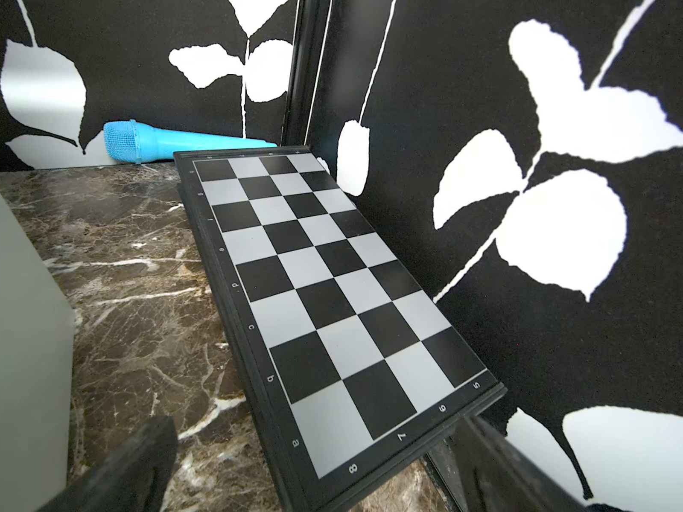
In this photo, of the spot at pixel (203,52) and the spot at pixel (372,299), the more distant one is the spot at pixel (203,52).
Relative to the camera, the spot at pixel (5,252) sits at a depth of 13.4 centimeters.
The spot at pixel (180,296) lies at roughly 25.0 centimeters from the camera.
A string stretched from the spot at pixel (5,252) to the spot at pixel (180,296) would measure 12.6 centimeters.
